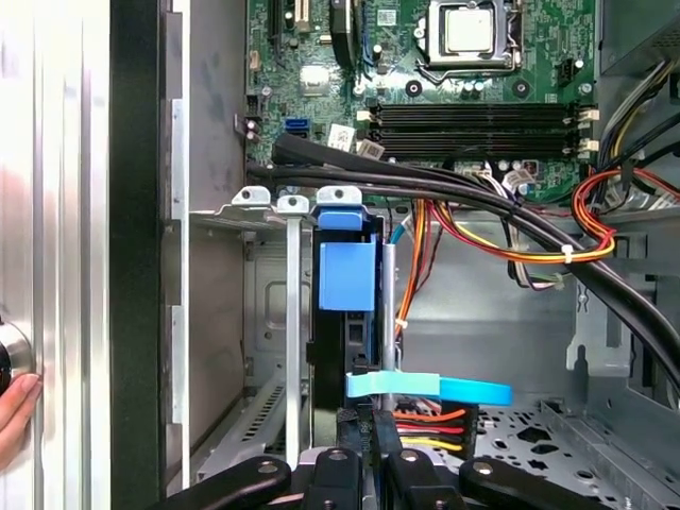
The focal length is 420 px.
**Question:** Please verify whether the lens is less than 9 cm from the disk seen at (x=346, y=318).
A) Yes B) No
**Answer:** B) No

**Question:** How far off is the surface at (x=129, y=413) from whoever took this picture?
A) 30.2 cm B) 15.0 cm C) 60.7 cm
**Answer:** B) 15.0 cm

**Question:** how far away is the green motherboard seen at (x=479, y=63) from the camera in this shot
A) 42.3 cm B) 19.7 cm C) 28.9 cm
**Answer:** C) 28.9 cm

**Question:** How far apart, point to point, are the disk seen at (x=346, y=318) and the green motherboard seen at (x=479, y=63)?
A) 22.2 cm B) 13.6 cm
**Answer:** A) 22.2 cm

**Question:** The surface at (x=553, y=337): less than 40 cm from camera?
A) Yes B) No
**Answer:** A) Yes

